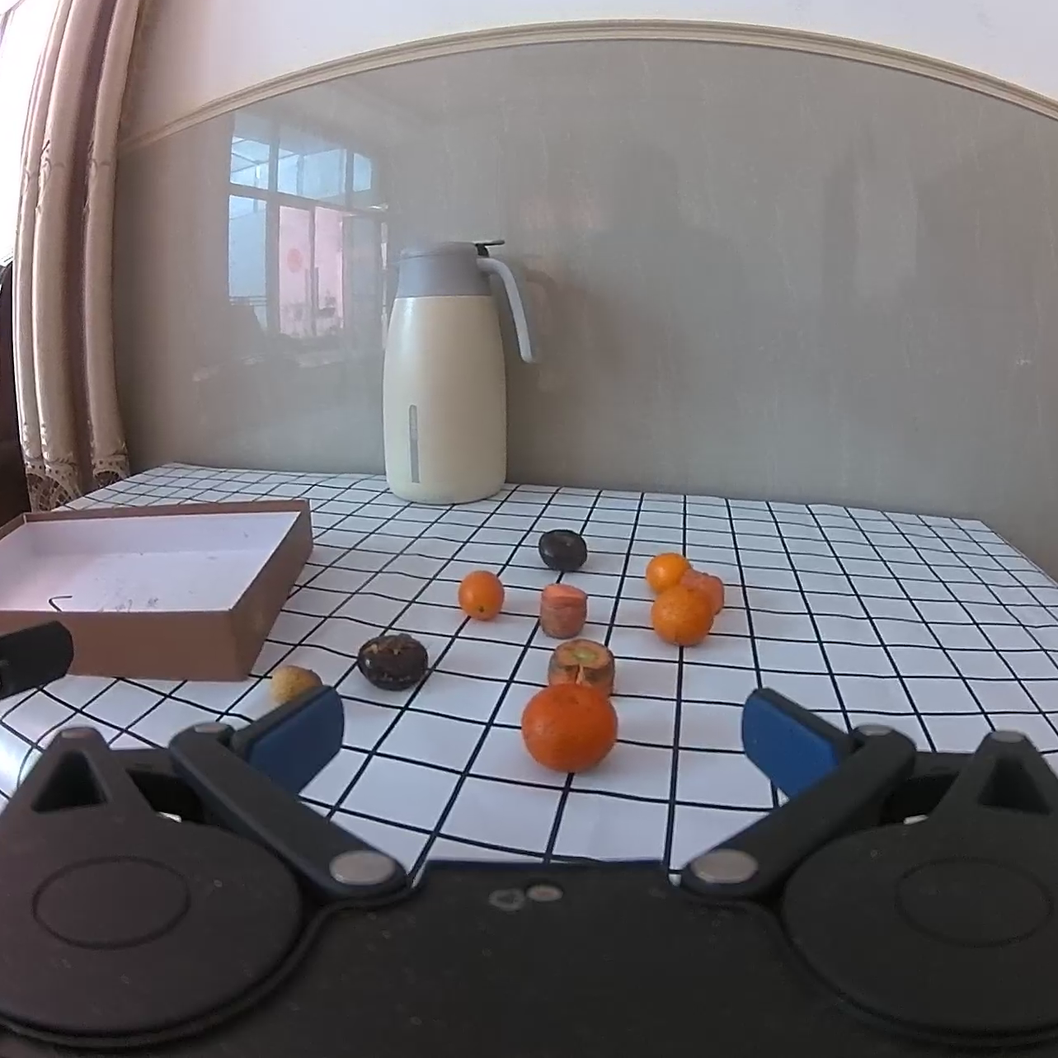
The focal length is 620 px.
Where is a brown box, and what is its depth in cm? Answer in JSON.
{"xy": [178, 590], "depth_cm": 42.3}
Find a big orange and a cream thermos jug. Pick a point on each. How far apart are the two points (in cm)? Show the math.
Big orange: at (567, 725), depth ~ 25.7 cm
Cream thermos jug: at (444, 364), depth ~ 58.6 cm
Difference in the image plane ~ 28.0 cm
Depth difference = 58.6 - 25.7 = 32.9 cm
Straight-line distance = sqrt(difference in the image plane**2 + depth difference**2) = sqrt(28.0**2 + 32.9**2) = 43.2 cm
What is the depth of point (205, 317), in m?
0.742
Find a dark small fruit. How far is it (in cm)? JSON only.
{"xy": [562, 549], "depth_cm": 47.6}
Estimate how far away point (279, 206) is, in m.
0.669
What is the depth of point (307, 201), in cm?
66.1
